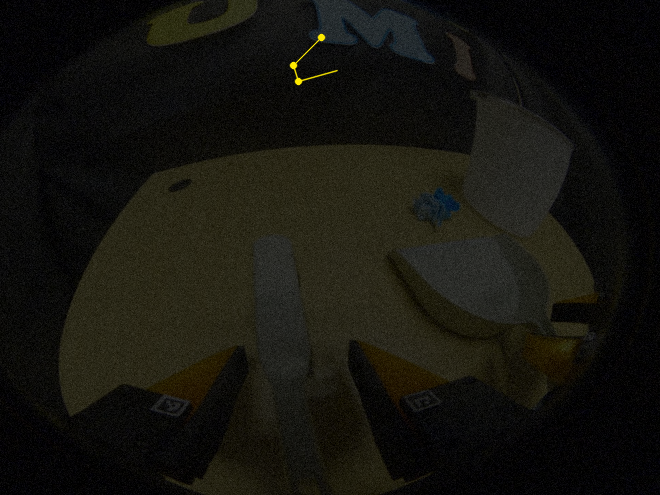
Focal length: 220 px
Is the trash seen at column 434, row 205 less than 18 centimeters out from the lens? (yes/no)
no
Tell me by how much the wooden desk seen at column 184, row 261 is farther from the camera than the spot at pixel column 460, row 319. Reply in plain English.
Roughly 7.1 centimeters farther from the camera.
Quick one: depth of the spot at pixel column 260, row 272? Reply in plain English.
The depth is 19.0 centimeters.
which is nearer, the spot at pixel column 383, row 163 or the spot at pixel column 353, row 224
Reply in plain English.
The spot at pixel column 353, row 224 is closer.
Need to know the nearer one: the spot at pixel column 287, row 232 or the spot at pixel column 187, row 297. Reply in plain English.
The spot at pixel column 187, row 297 is the nearer one.
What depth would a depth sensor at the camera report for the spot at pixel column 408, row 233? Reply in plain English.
It's roughly 31.6 centimeters from the lens.
